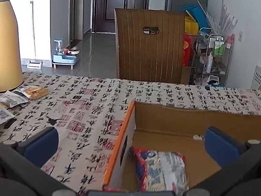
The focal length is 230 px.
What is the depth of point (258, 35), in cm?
148.0
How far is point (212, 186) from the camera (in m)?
0.06
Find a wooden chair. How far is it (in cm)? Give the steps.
Position in the image: (151, 48)
Opposite edges: (116, 46), (183, 46)
Apparent span = 183 - 116 = 67 px
True span ~ 36.6 cm
Distance = focal length * true span / apparent span = 230 * 36.6 / 67 = 125.6 cm
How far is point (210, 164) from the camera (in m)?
0.37
